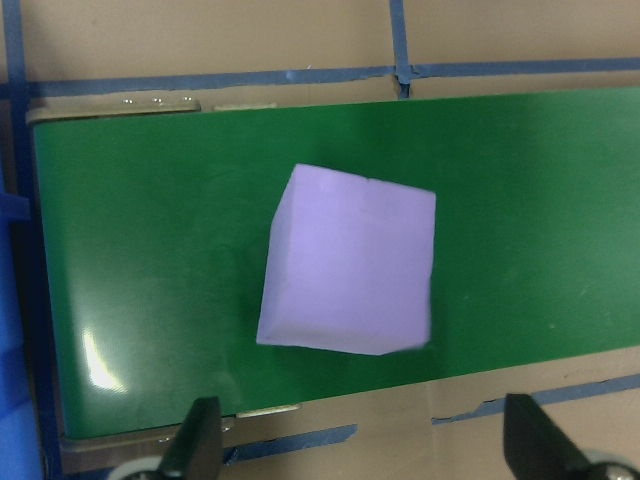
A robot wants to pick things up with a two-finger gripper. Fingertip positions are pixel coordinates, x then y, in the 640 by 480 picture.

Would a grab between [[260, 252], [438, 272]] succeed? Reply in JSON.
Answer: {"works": true}

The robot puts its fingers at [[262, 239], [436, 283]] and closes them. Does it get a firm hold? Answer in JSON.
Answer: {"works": true}

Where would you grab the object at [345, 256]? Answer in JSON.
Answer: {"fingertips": [[259, 253], [437, 277]]}

